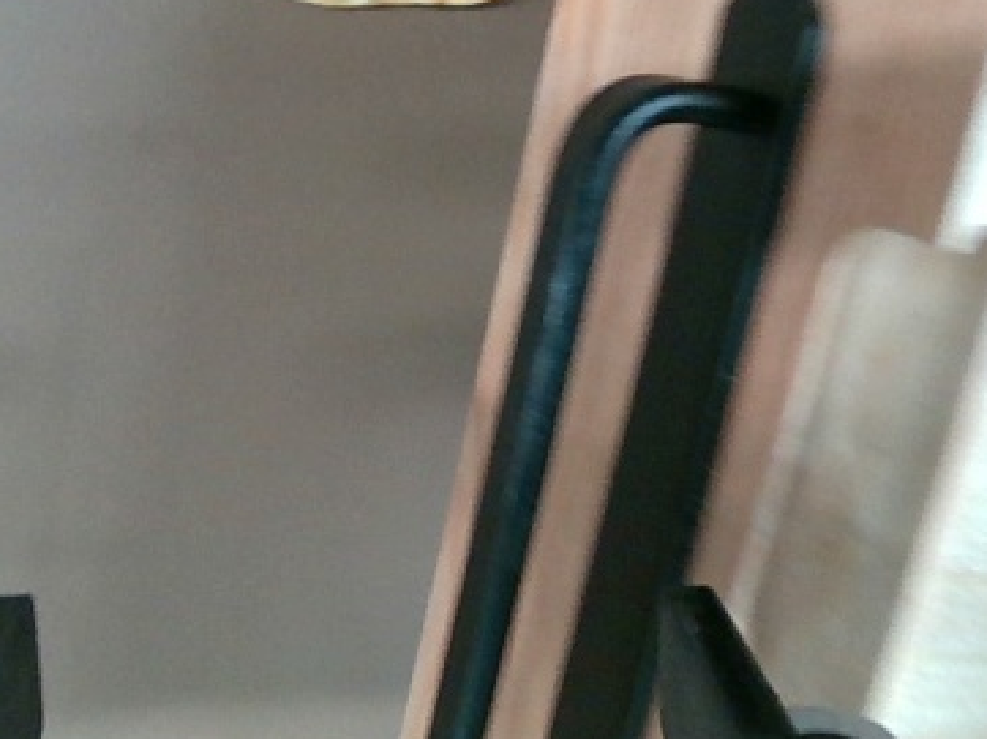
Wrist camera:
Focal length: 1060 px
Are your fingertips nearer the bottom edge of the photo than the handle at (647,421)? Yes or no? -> Yes.
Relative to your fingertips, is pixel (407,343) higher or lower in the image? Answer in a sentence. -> In the image, pixel (407,343) appears higher than the fingertips.
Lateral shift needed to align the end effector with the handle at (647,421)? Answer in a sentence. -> In the left-right direction, the handle at (647,421) is displaced from the claw by 0.05 m to the right.
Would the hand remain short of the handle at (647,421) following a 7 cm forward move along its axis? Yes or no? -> no
